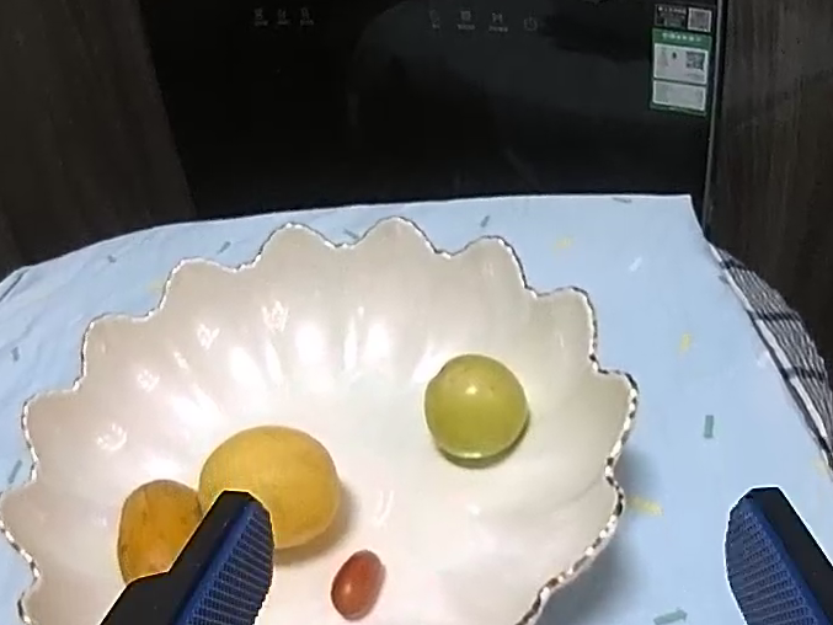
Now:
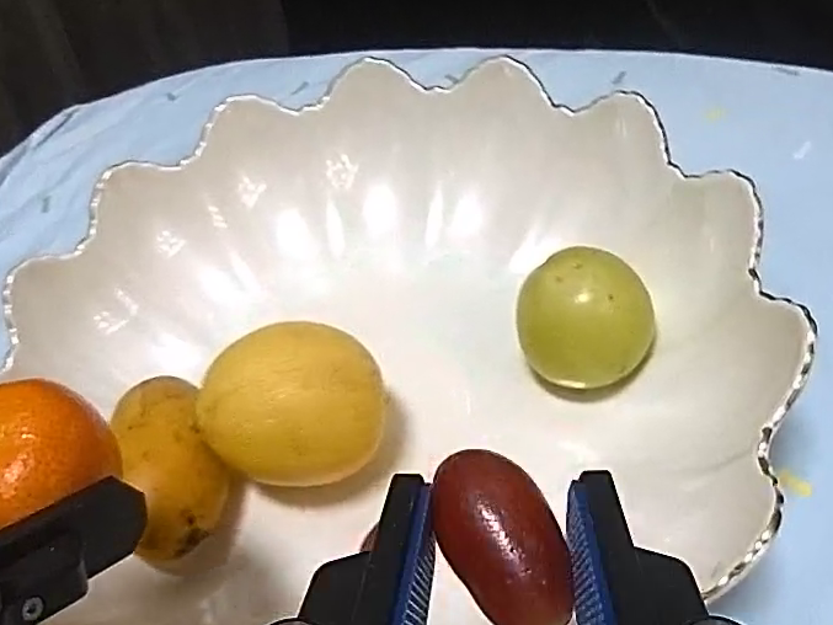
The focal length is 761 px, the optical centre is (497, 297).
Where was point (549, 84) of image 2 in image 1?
[431, 234]
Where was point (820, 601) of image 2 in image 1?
[676, 587]
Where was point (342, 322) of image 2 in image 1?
[298, 425]
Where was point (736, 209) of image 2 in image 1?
[576, 315]
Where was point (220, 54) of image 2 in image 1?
[137, 214]
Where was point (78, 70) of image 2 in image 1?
[5, 227]
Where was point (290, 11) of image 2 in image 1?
[192, 174]
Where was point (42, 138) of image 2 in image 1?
out of view
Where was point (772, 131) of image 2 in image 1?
[609, 250]
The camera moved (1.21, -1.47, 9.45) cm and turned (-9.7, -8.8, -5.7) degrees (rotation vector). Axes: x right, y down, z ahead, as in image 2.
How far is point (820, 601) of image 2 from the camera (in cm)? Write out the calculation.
In image 1: (676, 587)
Lens distortion: too large to triangulate
Depth: about 20.8 cm
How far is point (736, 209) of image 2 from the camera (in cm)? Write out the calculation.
In image 1: (576, 315)
Lens distortion: too large to triangulate
Depth: about 24.2 cm
